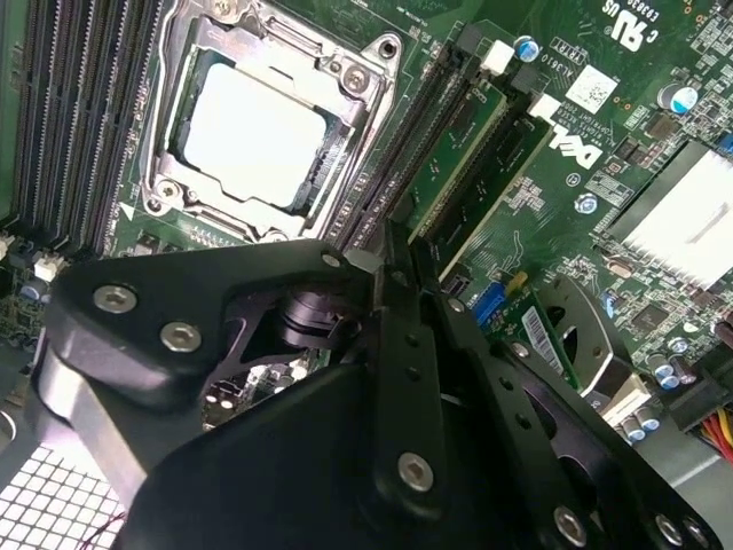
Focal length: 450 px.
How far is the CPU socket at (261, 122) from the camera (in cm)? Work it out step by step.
Physical span ≈ 7.7 cm
Edge pixels: (156, 98), (369, 148)
Apparent span = √((369 - 156)² + (148 - 98)²) = 219 px
Depth = focal length × physical span / apparent span = 450 × 7.7 / 219 = 15.8 cm
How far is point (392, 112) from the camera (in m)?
0.158
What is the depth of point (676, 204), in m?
0.159
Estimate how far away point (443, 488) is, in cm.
6.3
